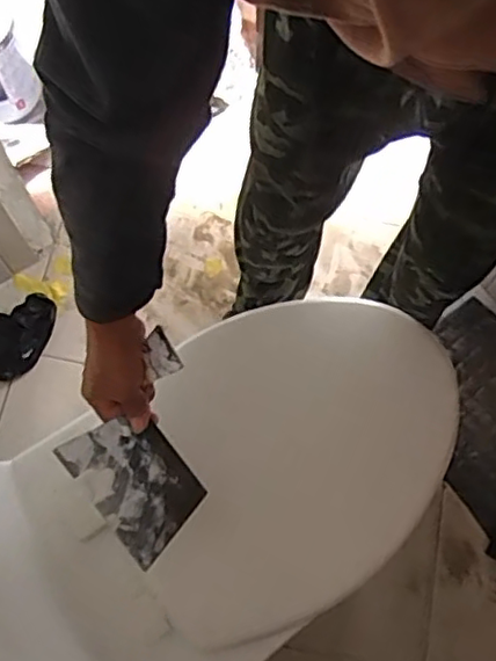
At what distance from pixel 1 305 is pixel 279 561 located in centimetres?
83.7

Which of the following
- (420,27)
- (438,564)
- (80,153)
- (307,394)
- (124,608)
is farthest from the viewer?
(438,564)

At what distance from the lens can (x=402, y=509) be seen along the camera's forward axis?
2.831ft

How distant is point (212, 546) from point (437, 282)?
45.2 cm

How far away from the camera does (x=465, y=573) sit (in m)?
1.268

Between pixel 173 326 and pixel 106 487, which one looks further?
pixel 173 326

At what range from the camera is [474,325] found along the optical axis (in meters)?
1.434

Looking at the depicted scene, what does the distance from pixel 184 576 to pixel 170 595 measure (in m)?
0.025

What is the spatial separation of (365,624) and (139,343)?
77.8 cm

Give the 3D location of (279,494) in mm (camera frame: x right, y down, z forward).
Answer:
(38, 197, 853)

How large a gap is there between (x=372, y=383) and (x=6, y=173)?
0.725m

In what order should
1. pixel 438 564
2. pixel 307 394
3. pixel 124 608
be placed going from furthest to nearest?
1. pixel 438 564
2. pixel 307 394
3. pixel 124 608

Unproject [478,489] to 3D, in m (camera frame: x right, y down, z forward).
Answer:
(0.423, 0.294, 1.314)

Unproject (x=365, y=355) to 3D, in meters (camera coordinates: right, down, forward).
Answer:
(0.150, 0.032, 0.911)

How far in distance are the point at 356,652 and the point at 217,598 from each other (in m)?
0.509

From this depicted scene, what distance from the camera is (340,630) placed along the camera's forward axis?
1200 mm

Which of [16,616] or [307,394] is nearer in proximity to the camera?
[16,616]

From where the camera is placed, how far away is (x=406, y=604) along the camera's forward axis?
1238 mm

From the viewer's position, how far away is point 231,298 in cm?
145.3

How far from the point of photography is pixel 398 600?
4.056 feet

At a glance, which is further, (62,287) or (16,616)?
(62,287)

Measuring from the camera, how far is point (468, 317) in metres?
1.440

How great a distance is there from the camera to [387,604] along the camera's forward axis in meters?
1.232
